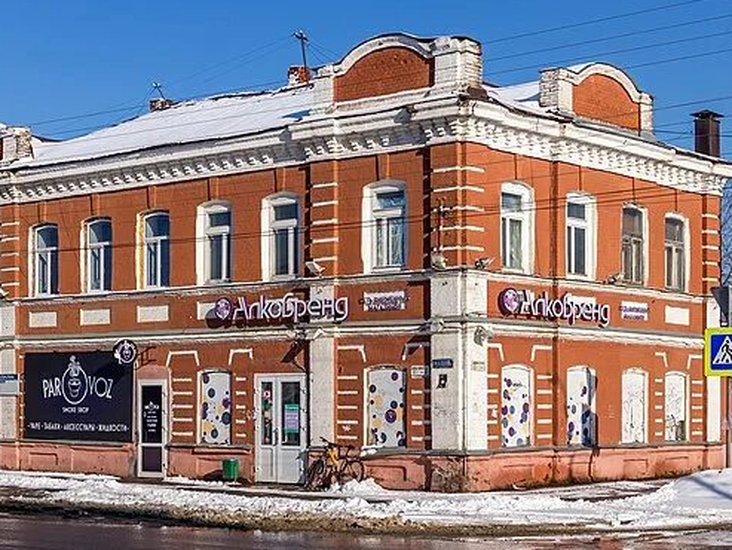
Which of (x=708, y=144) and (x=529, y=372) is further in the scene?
(x=708, y=144)

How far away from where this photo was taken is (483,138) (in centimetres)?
2893

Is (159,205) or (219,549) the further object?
(159,205)

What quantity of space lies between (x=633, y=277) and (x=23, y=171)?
15977 mm

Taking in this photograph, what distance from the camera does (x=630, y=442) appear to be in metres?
33.0

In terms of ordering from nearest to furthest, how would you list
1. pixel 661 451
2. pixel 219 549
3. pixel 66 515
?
1. pixel 219 549
2. pixel 66 515
3. pixel 661 451

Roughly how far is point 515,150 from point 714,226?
8296mm

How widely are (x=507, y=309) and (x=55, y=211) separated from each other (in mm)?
13397

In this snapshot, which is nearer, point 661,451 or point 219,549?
point 219,549

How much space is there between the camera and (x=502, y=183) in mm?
29691

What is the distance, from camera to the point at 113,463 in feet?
114

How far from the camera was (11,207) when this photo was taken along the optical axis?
123 feet

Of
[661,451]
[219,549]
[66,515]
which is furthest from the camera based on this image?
[661,451]

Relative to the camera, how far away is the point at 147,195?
113ft

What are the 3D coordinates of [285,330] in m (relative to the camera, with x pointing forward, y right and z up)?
(31.28, -1.78, -1.24)

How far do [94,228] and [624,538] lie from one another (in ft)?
62.5

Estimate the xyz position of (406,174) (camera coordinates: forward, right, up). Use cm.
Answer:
(2948, 84, 209)

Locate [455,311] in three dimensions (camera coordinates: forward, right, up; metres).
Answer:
(28.41, 1.79, -0.73)

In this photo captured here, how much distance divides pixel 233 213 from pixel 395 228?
4748 millimetres

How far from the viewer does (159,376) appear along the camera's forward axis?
33.9 meters

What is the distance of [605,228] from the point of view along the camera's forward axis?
106ft

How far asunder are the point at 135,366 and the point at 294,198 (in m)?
6.39

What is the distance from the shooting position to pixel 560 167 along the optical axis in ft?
102
